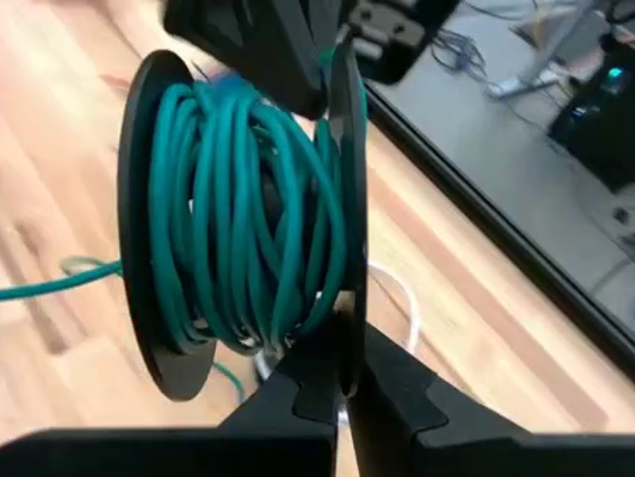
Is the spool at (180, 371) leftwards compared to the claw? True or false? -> true
